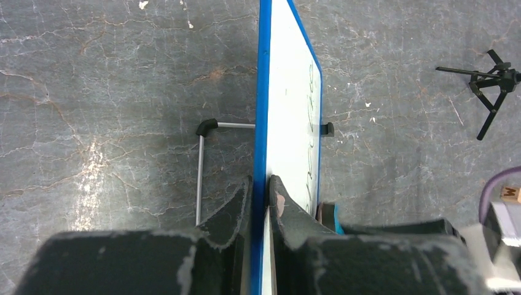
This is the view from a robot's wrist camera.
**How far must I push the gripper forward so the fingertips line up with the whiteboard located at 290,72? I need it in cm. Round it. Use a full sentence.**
Along where the gripper points, the separation between its tips and the whiteboard located at 290,72 is 8 cm.

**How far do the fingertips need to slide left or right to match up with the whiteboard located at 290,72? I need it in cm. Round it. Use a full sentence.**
The off-center distance of the whiteboard located at 290,72 from the gripper centerline is 2 cm to the right.

